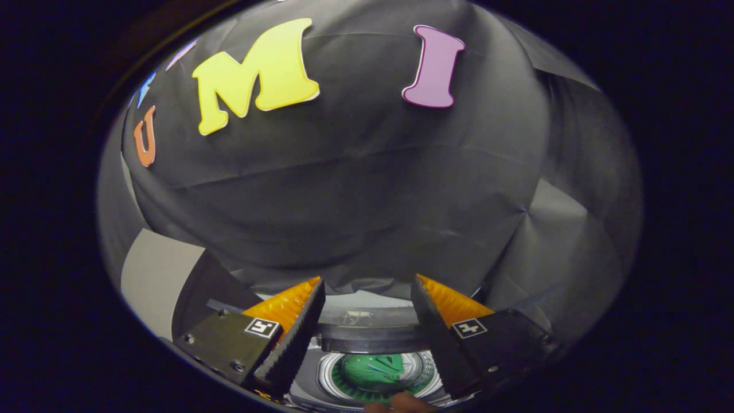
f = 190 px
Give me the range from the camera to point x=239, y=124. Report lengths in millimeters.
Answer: Along the camera's viewing axis, point x=239, y=124 is 316 mm out.
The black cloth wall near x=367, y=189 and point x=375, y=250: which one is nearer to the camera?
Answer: Between the black cloth wall near x=367, y=189 and point x=375, y=250, the one closer to the camera is the black cloth wall near x=367, y=189.
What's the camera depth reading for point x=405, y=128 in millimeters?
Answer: Along the camera's viewing axis, point x=405, y=128 is 388 mm out.
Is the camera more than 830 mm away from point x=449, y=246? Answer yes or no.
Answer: no
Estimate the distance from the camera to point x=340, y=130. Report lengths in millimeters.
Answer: Seen from the camera, point x=340, y=130 lies at a depth of 377 mm.
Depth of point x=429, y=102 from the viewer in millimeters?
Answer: Point x=429, y=102 is at a depth of 337 mm.
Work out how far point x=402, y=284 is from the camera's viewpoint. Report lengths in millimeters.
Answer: The distance between the camera and point x=402, y=284 comes out to 809 mm.
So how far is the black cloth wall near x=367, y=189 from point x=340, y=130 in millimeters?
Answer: The 3D distance between the black cloth wall near x=367, y=189 and point x=340, y=130 comes to 198 mm.
